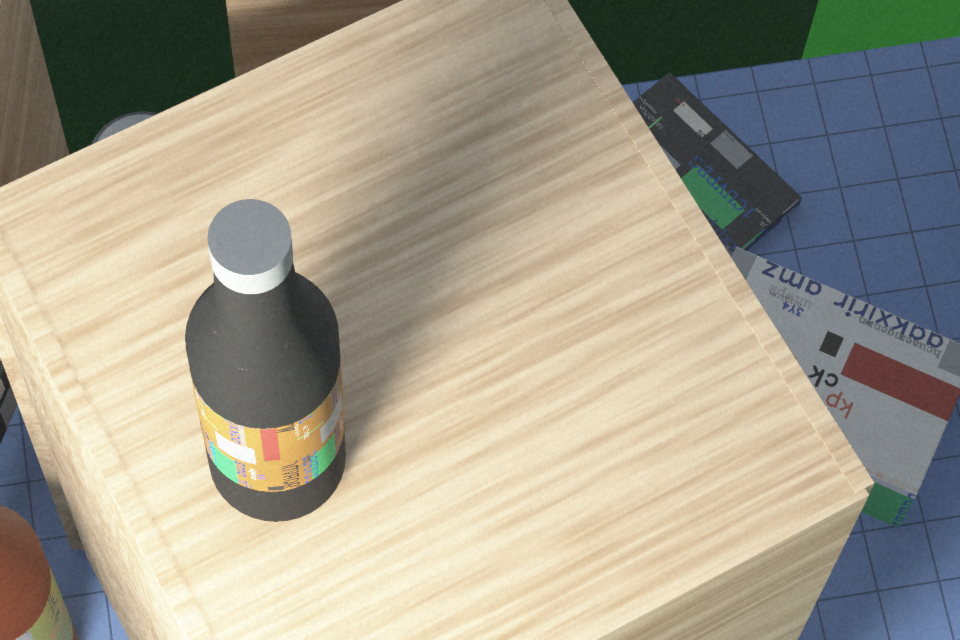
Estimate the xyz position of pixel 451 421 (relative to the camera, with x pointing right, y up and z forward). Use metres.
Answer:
(-0.013, -0.045, 1.175)

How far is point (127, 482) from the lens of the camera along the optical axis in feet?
3.81

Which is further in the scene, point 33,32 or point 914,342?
point 914,342

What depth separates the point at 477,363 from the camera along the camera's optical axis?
118.6 cm

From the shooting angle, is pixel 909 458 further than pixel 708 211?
No

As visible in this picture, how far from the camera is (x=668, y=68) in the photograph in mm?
2545

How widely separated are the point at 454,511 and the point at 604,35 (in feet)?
4.44

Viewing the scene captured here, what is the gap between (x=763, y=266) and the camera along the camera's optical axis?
67.36 inches

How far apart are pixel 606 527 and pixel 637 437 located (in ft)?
0.14

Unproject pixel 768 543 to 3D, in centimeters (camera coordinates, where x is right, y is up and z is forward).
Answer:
(12.5, -9.7, 115.7)

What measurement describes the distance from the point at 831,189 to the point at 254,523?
2.480 ft

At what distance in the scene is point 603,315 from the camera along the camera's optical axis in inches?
47.12

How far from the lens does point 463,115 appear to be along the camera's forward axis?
123.4cm

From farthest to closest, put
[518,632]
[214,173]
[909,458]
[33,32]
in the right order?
[909,458]
[33,32]
[214,173]
[518,632]

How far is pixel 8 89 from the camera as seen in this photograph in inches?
50.68

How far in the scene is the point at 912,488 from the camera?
1655 mm

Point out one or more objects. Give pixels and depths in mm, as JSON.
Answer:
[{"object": "bottle", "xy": [266, 370], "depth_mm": 1012}]

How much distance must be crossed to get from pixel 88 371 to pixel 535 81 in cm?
24.8
